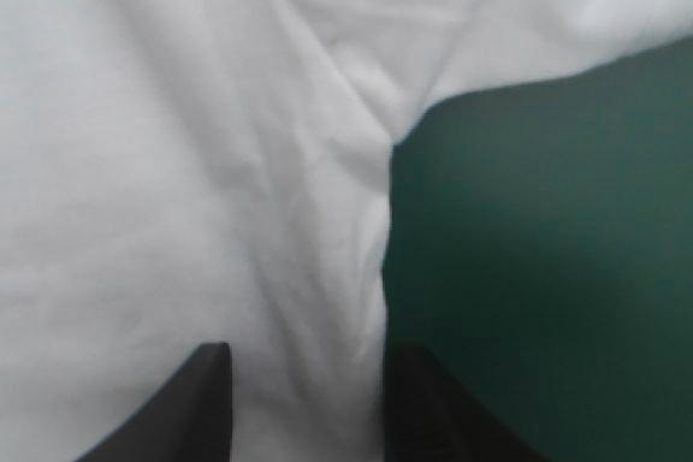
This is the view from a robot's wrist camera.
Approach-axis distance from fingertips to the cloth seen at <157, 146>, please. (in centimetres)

0.6 cm along the approach axis.

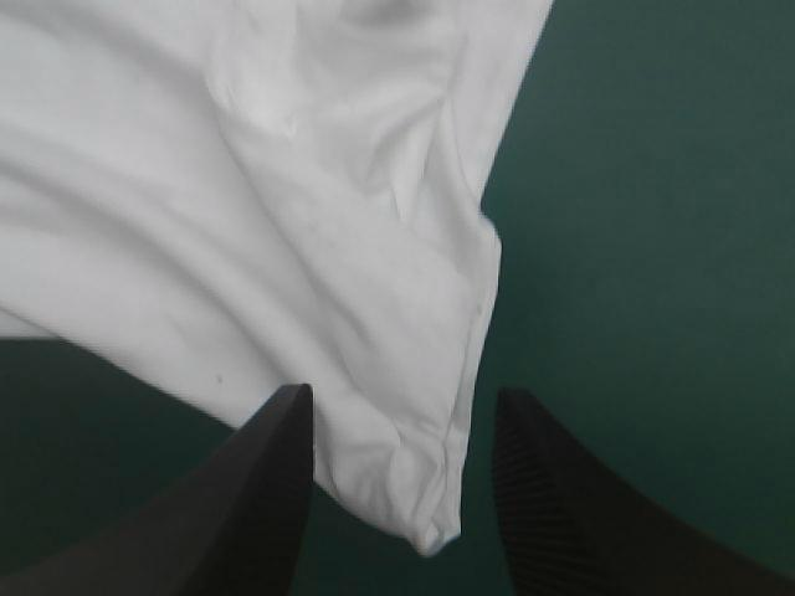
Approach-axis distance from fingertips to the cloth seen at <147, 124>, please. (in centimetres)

16.2 cm along the approach axis.

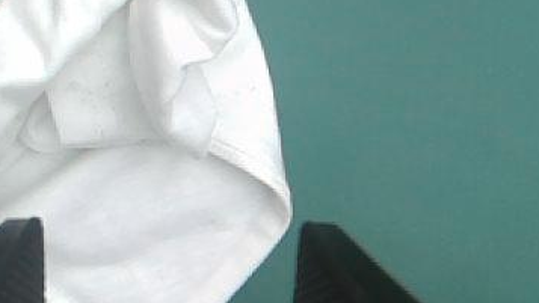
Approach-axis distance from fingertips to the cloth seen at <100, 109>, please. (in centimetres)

11.8 cm along the approach axis.

